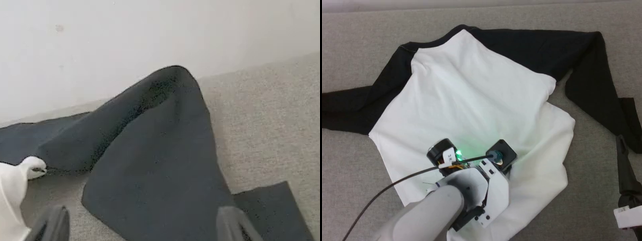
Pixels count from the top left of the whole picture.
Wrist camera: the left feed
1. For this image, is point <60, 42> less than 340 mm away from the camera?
No
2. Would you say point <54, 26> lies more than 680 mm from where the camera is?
No
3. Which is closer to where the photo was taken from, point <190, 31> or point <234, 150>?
In this photo, of point <190, 31> and point <234, 150>, the one closer to the camera is point <234, 150>.
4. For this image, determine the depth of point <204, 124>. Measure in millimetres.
Point <204, 124> sits 270 mm from the camera.
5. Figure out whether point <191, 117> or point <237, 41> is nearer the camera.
Of point <237, 41> and point <191, 117>, the shallower in depth is point <191, 117>.
